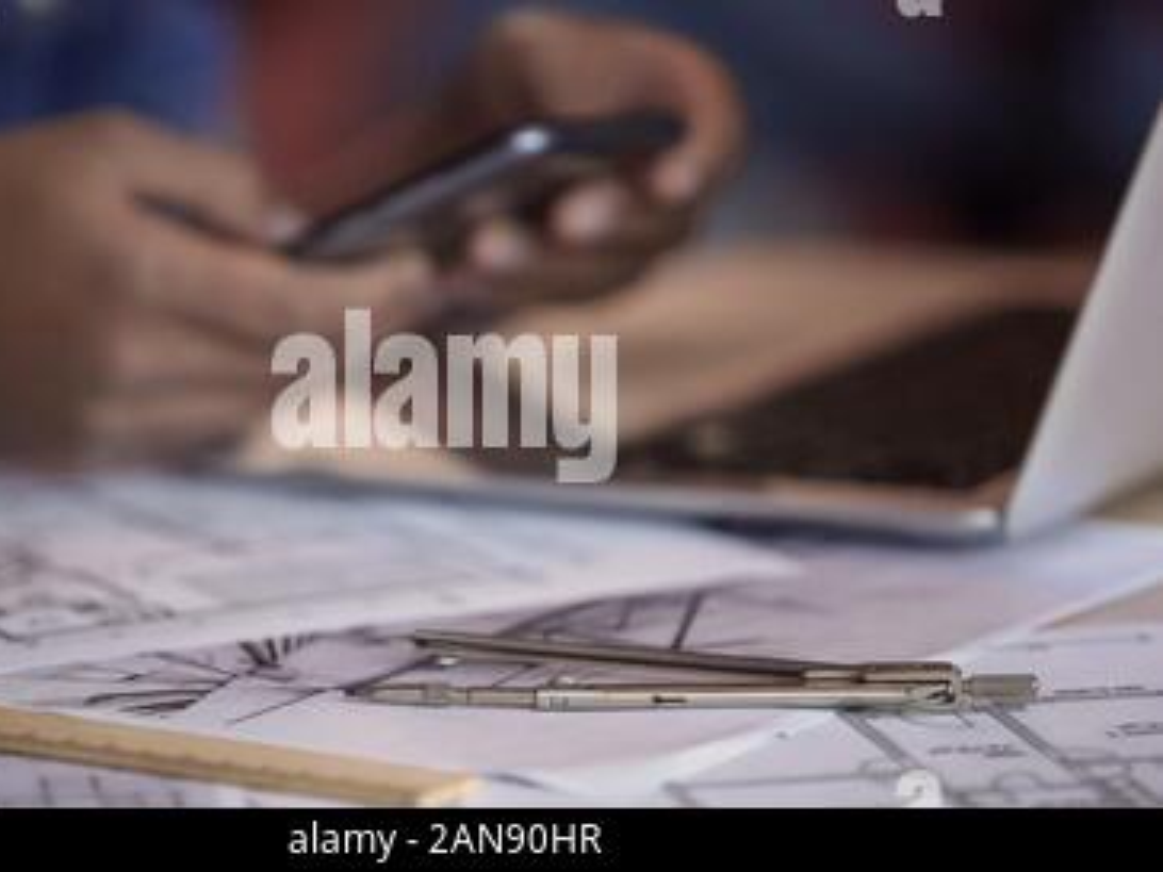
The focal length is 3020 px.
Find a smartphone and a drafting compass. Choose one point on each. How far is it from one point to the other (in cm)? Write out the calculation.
Smartphone: at (487, 183), depth ≈ 85.9 cm
Drafting compass: at (701, 691), depth ≈ 66.5 cm
Difference in the image plane ≈ 13.6 cm
Depth difference = 85.9 - 66.5 = 19.4 cm
Straight-line distance = sqrt(difference in the image plane^2 + depth difference^2) = sqrt(13.6^2 + 19.4^2) = 23.7 cm
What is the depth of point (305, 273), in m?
0.90
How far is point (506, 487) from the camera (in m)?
0.88
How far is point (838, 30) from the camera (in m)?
0.89
